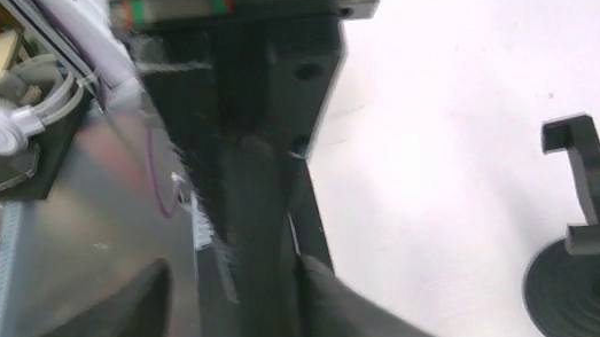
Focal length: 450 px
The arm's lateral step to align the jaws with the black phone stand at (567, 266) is 28.6 cm to the right.
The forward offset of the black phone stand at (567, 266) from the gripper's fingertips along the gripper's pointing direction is 12.6 cm.
